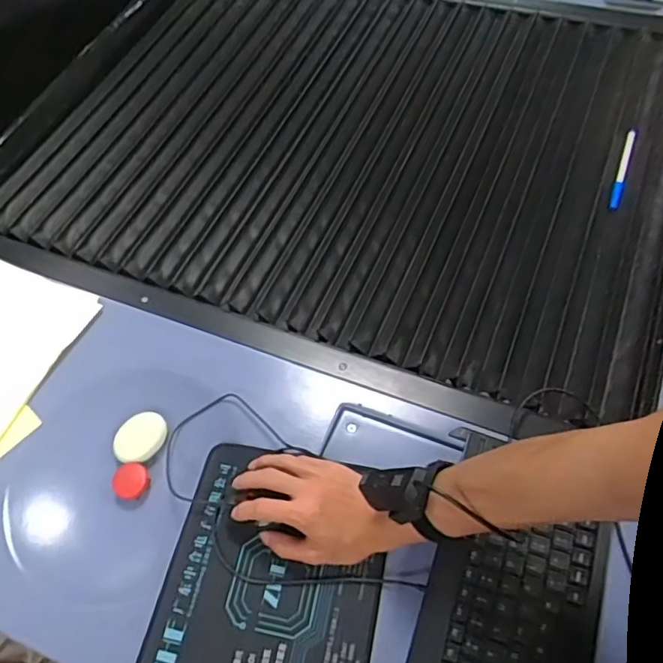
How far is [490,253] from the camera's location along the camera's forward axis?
776 millimetres

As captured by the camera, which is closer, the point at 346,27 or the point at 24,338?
the point at 24,338

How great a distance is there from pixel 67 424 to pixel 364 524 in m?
0.373

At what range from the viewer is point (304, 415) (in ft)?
2.189

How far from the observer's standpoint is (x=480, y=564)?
544 mm

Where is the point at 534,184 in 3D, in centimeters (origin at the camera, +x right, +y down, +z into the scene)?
(28.3, -20.4, 83.6)

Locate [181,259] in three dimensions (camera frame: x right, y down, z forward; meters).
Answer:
(-0.203, -0.098, 0.809)

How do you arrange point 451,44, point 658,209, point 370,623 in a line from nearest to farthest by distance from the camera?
point 370,623
point 658,209
point 451,44

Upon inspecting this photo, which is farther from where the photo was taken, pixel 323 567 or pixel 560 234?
pixel 560 234

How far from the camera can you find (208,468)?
0.645m

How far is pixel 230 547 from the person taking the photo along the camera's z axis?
593 millimetres

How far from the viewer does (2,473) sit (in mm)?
659

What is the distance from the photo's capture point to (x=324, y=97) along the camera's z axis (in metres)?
0.963

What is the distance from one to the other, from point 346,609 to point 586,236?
1.788 feet

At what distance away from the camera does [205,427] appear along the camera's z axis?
0.676 metres

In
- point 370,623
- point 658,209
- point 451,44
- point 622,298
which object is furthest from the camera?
point 451,44

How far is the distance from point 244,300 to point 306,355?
0.389 feet

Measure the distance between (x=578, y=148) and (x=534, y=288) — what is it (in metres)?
0.262

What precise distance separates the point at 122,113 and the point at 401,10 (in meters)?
0.523

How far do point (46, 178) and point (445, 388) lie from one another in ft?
2.230

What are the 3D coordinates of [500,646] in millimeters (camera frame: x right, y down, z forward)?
(144, 268, 510)

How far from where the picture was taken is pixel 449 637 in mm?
515

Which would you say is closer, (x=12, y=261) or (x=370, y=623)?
(x=370, y=623)
